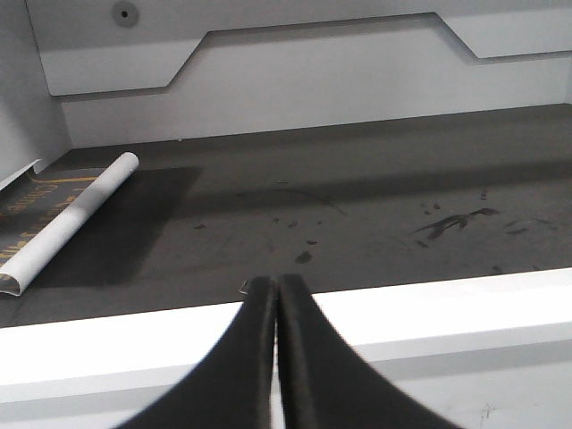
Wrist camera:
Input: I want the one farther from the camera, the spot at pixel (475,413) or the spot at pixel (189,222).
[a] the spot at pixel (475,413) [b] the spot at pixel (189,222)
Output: b
